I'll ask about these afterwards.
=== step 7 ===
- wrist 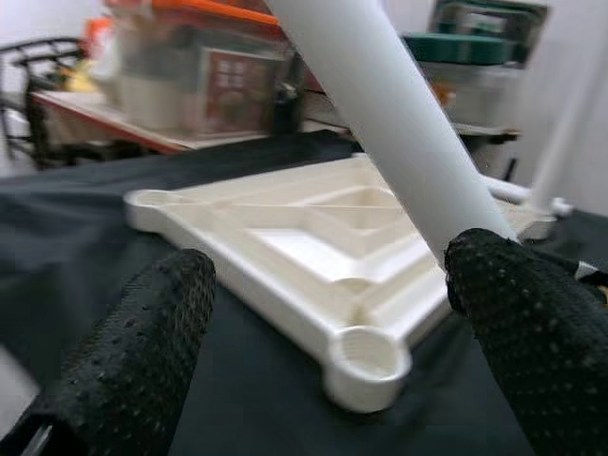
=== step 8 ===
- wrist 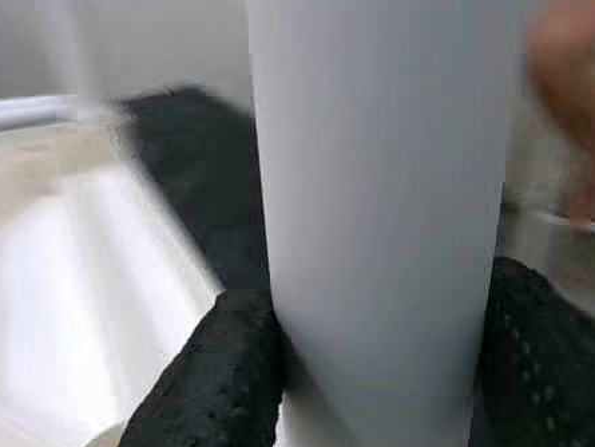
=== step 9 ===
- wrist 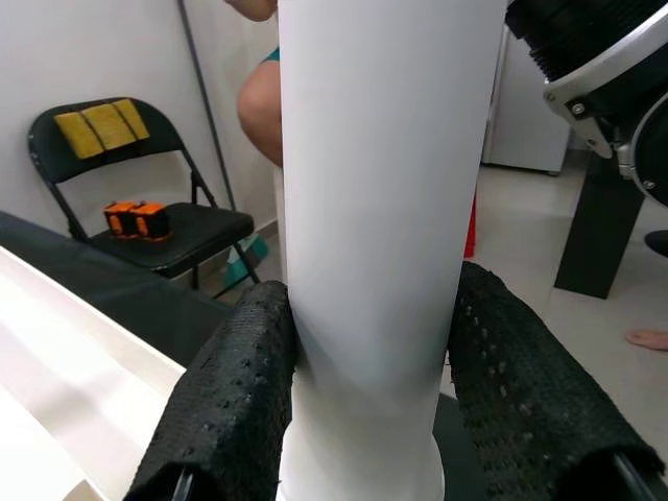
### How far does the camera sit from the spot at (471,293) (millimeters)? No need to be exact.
81

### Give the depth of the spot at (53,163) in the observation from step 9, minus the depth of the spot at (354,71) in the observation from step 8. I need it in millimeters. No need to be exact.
859

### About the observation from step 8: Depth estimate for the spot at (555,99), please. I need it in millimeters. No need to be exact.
888

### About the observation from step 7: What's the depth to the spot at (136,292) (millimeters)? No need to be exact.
72

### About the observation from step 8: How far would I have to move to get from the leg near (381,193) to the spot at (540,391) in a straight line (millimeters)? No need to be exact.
31

